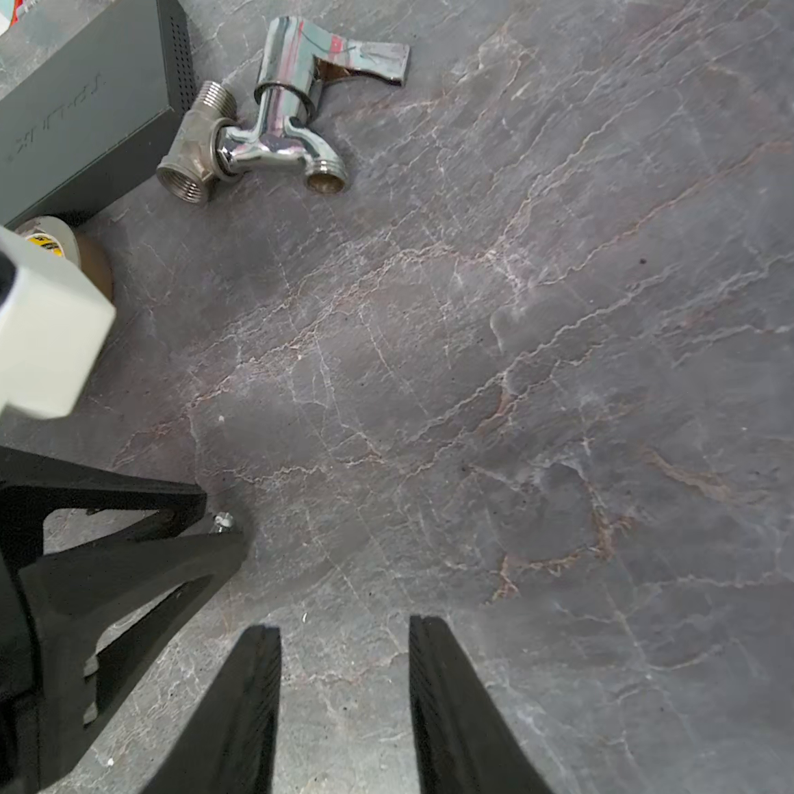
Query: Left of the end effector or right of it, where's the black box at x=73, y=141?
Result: left
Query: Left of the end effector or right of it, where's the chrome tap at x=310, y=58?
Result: left
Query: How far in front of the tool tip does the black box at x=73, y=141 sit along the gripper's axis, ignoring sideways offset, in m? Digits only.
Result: 0.233
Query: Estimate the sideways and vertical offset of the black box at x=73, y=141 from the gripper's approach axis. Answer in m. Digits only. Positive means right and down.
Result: [-0.158, -0.092]
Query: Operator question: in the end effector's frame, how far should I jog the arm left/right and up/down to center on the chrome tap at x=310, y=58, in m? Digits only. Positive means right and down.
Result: [-0.017, -0.122]
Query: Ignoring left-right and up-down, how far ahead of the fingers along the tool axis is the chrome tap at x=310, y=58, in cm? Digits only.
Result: 18.4
